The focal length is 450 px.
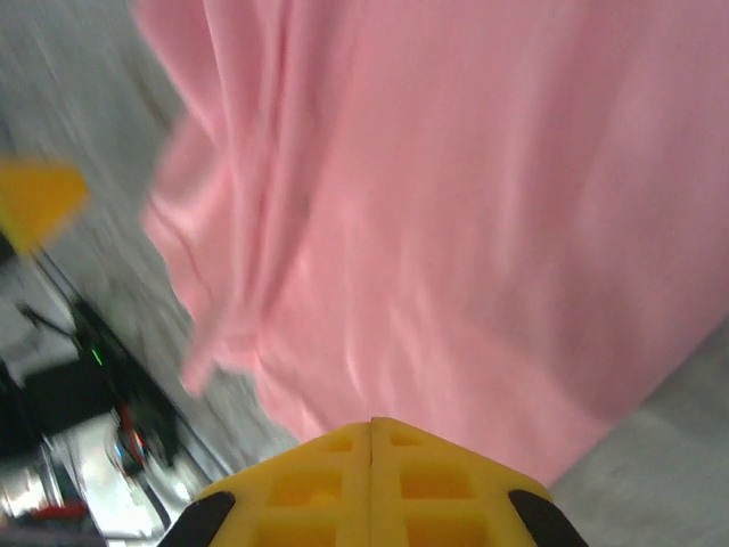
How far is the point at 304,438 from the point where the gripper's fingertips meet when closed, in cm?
10.5

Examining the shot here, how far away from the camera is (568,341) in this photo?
3.95 inches

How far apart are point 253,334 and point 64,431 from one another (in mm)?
240

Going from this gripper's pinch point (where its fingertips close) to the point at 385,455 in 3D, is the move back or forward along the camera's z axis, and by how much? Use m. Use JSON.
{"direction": "back", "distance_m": 0.018}

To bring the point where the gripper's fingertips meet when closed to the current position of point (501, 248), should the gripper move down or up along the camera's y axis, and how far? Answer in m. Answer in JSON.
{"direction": "up", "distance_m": 0.041}

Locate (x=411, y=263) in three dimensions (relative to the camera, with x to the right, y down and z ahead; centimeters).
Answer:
(1.3, -0.3, 12.7)

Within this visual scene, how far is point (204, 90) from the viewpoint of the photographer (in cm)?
18.1

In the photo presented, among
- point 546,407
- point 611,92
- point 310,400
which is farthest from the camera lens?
point 310,400

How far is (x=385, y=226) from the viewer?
0.424ft

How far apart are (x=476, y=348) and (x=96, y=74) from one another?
10.56 inches

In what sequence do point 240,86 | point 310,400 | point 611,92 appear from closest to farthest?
point 611,92
point 240,86
point 310,400

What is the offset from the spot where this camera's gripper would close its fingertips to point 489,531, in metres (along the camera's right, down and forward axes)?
(0.015, -0.002, -0.036)

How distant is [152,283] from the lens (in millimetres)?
280

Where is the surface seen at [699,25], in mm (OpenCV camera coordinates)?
(55, -41, 72)

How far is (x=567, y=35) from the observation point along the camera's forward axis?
85 mm

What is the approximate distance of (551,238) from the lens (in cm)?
9.6

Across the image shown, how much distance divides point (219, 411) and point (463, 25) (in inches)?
9.25

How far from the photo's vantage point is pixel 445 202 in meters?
0.113

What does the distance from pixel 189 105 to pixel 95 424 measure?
296 mm

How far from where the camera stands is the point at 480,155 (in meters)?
0.104

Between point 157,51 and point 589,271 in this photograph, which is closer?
point 589,271

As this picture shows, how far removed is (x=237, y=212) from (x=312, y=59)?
0.075 m

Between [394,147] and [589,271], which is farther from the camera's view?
[394,147]

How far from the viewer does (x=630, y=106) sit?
0.268ft

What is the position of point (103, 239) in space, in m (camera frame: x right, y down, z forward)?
(-0.195, -0.025, 0.327)

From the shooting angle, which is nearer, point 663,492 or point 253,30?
point 663,492

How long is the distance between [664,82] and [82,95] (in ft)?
1.049
